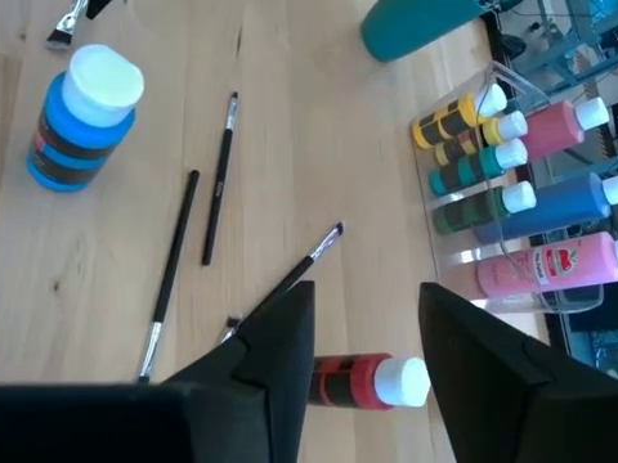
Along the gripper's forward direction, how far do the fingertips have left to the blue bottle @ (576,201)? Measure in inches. 12.5 inches
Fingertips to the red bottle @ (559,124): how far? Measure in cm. 41.3 centimetres
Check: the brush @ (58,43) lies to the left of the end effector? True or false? true
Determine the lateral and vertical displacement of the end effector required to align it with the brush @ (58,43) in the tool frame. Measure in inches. left: 6.9 inches; up: 2.9 inches
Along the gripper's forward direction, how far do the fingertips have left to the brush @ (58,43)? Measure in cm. 17.5 centimetres
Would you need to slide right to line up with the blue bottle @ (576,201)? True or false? true
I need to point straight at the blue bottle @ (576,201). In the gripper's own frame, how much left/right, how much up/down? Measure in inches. right: 9.4 inches; down: 2.7 inches
